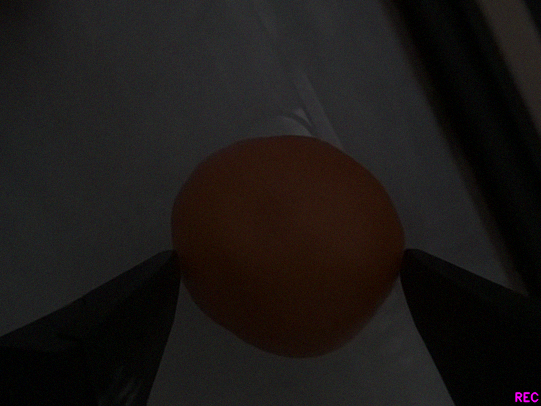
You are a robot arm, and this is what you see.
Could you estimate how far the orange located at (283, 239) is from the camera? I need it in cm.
9.7

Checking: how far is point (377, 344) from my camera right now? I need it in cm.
16.8

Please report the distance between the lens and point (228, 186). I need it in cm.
10.3

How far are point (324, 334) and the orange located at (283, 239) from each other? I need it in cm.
2.9

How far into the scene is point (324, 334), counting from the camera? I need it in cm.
10.1

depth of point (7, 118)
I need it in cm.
18.0

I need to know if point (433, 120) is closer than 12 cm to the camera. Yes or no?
no

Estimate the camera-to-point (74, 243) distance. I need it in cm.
17.9

